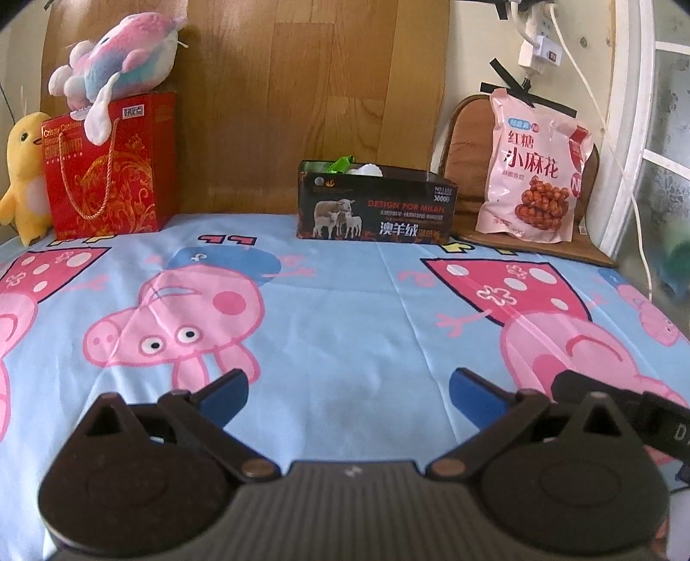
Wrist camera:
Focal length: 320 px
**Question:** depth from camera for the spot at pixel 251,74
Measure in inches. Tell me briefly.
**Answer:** I'd say 14.7 inches.

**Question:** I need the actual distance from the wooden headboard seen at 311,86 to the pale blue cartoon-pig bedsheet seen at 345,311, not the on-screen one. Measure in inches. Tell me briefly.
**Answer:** It comes to 13.8 inches.

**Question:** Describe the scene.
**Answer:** A light blue cloth printed with pink cartoon pigs covers a flat surface, with a black gripper in the foreground. Along the back are a yellow plush toy, a red gift bag with a pastel plush on top, a black box with sheep on it, and a pink snack bag. Behind them are a brown wooden panel and a pale wall with a white cable.

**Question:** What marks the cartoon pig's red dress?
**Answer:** The red dress has white spots and a white flower-like design on it.

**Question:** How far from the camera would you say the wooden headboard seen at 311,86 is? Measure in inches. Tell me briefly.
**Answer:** Estimated at 15.6 inches.

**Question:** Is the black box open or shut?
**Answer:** Open at the top

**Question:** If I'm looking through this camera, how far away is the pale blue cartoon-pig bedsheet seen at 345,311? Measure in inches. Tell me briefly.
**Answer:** The camera is 10.4 inches from the pale blue cartoon-pig bedsheet seen at 345,311.

